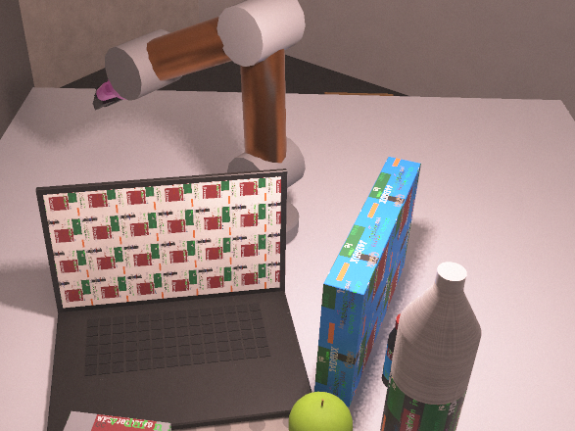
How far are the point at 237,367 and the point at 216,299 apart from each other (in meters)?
0.145

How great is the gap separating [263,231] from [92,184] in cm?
26.1

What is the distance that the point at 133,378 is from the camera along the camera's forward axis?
101.1cm

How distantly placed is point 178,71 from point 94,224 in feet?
0.951

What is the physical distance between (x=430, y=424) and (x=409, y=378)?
0.229 ft

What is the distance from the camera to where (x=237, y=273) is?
1.133 meters

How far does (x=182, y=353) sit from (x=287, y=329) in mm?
161

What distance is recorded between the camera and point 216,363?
103.9cm

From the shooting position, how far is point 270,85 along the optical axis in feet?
3.668

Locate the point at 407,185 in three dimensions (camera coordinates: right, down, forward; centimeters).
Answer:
(17.4, -4.3, 107.0)

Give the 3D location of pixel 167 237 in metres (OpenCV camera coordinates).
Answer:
(-0.178, 0.033, 1.075)

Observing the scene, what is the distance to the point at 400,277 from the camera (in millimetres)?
1223

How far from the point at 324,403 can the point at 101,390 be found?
12.24 inches

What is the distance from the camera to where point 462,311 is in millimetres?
770

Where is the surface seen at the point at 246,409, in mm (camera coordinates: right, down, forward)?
(-55, 259, 977)

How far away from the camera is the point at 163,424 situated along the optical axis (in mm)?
878

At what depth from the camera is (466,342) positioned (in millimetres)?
776

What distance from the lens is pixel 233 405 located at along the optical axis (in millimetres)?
982
